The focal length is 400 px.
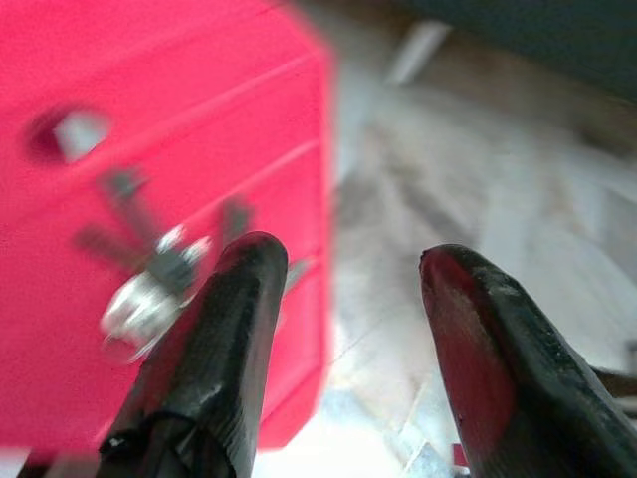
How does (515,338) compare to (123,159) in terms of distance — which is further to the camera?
(123,159)

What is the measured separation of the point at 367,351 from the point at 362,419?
10.6 cm

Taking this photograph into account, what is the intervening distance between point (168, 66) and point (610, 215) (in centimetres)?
110.4

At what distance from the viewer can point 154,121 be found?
0.197 m

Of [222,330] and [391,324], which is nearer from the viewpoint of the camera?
[222,330]

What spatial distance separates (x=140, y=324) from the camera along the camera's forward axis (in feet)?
0.530

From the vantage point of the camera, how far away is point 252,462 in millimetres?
68

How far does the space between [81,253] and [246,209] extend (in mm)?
72

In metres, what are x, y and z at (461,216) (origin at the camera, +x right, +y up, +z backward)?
(0.300, 0.027, -0.836)

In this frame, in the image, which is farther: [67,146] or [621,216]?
[621,216]

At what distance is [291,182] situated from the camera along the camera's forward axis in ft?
0.701

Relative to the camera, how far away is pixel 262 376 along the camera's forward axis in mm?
71

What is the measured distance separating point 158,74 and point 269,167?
0.072 meters

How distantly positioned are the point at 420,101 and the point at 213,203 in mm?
804

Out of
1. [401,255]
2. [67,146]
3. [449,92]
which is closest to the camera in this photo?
[67,146]

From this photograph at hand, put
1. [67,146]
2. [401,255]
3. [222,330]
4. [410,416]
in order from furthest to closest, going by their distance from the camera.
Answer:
[401,255], [410,416], [67,146], [222,330]

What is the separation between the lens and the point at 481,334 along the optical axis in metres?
0.067

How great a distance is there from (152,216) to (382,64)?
828mm

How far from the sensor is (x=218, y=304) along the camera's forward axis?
0.214 feet

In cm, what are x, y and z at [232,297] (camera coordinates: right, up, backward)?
(-1.4, -1.1, -6.7)

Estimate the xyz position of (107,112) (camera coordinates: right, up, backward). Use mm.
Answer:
(-98, 55, -190)

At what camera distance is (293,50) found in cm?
24.2

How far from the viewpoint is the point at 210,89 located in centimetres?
21.4
